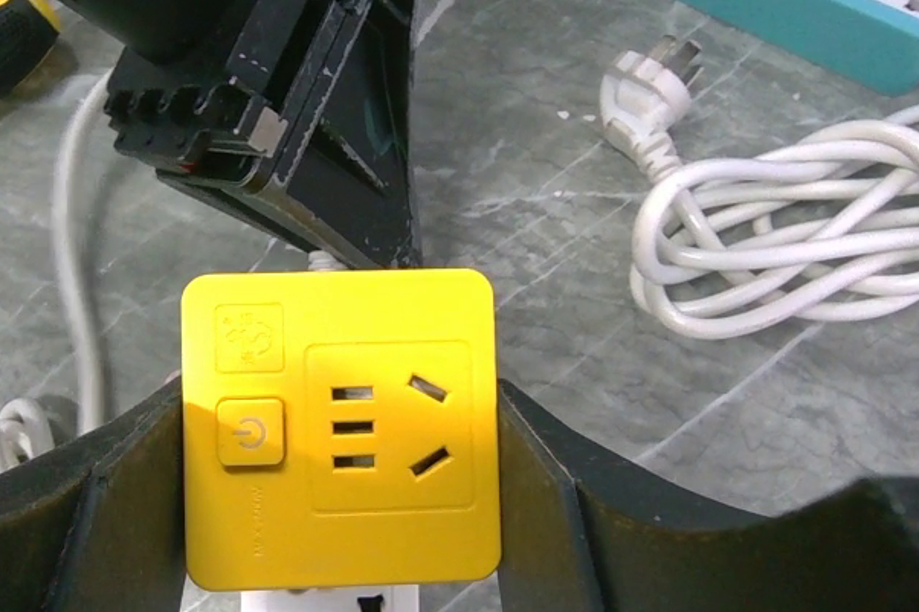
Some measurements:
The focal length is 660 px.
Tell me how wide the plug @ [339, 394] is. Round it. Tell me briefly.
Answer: 6 centimetres wide.
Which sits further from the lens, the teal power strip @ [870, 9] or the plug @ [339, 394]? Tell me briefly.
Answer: The teal power strip is farther.
